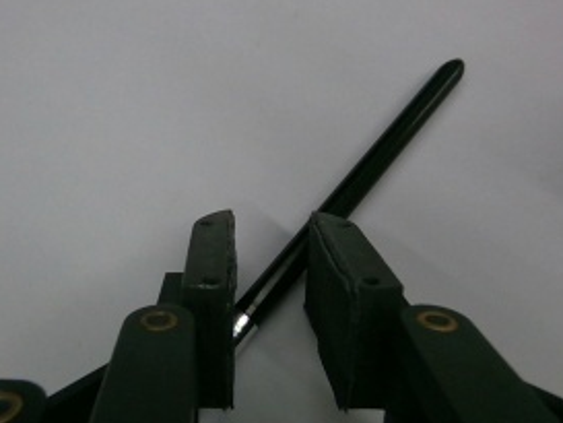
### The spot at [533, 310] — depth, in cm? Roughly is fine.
approximately 12 cm

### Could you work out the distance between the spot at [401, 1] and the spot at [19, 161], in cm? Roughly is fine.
approximately 13 cm

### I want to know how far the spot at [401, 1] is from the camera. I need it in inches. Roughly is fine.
approximately 6 in

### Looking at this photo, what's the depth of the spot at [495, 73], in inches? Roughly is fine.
approximately 6 in

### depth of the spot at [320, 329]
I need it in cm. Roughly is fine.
approximately 9 cm

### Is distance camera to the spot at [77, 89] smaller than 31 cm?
yes

